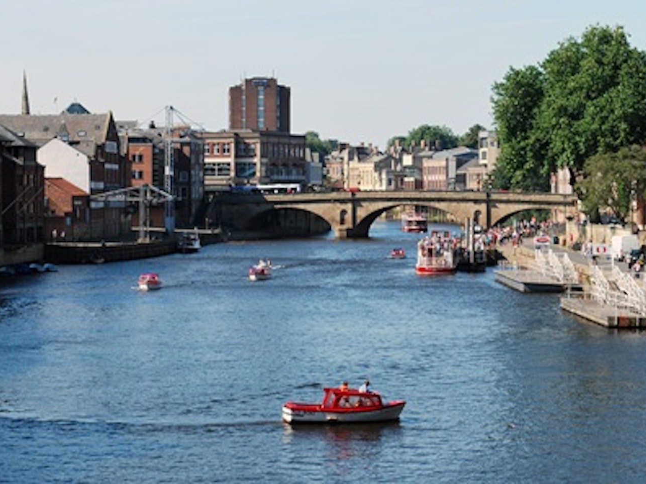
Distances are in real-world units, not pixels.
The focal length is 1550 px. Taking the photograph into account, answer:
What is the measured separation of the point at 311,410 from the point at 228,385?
9.40 metres

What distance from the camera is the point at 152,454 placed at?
5225cm

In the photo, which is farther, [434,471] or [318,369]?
[318,369]

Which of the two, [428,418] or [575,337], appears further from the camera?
[575,337]

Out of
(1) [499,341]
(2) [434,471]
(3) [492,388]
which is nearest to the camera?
(2) [434,471]

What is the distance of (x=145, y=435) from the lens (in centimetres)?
5509

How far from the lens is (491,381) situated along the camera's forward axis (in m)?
66.2

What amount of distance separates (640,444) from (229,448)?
14182mm

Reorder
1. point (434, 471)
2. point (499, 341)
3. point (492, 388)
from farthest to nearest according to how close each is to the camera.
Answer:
1. point (499, 341)
2. point (492, 388)
3. point (434, 471)

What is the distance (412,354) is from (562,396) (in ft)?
43.6

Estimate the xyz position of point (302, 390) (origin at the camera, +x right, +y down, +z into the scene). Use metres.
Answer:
(-0.85, 6.12, 63.97)

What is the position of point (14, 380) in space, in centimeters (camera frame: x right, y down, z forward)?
(-1318, 592, 6636)

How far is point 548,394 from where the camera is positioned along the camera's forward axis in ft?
206

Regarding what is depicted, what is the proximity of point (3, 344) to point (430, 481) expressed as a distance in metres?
34.4

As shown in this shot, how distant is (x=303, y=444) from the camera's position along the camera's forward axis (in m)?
54.1

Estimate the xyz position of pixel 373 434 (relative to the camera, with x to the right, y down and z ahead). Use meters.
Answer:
(1.80, 6.93, 55.75)

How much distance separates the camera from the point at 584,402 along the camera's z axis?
6095cm

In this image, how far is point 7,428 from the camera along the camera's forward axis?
5618 centimetres

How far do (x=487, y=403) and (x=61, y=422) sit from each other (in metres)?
16.6

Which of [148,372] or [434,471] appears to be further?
[148,372]

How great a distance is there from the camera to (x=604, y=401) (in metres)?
61.1

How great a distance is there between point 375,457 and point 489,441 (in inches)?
179

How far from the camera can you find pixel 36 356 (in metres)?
73.7
